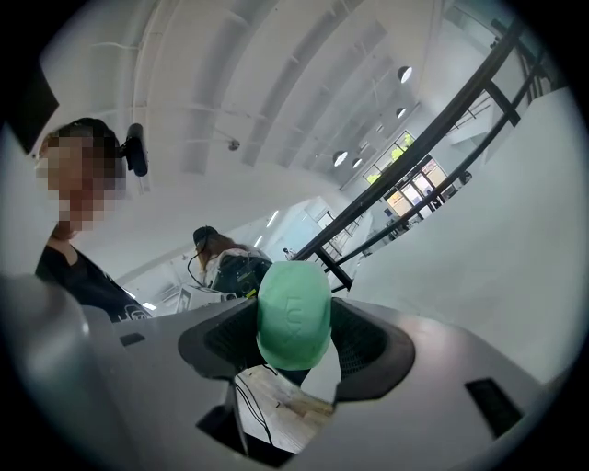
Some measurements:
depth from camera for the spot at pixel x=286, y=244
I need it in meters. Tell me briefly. Roughly 6.67 m.
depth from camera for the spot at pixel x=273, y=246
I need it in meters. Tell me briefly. Roughly 6.94 m.
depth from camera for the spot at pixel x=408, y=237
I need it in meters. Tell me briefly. Roughly 0.50 m.
